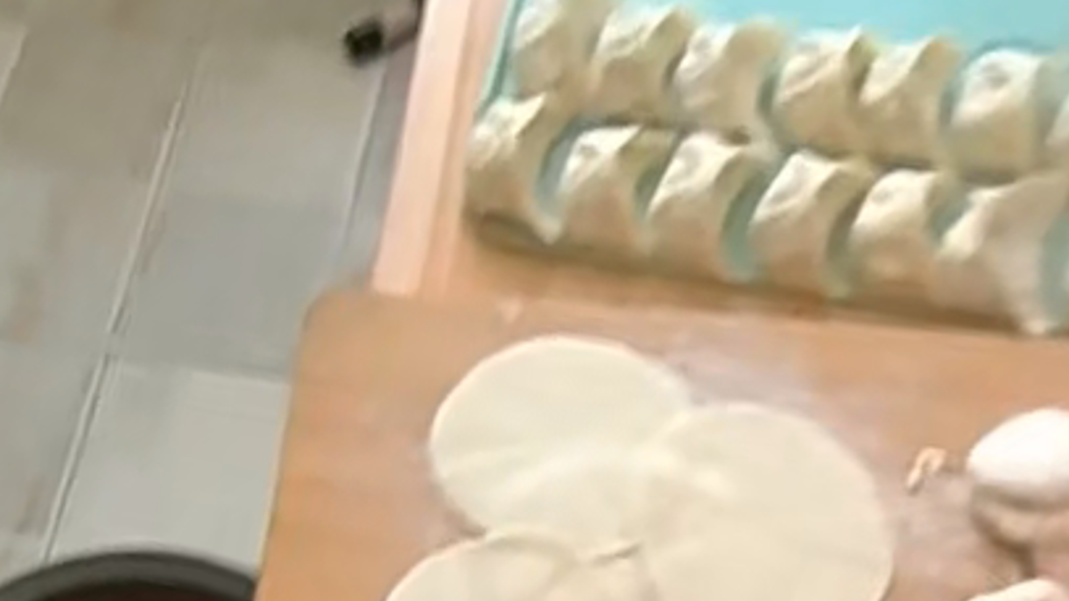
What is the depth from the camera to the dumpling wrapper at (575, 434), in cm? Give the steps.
Opposite edges: (433, 416), (684, 414)
Physical size across the view ≈ 8.2 cm
Size in pixels = √((684 − 433)² + (416 − 414)²) = 251 px
Focal length ≈ 1700 px
Distance from the camera = focal length × physical size / size in pixels = 1700 × 8.2 / 251 = 55.5 cm
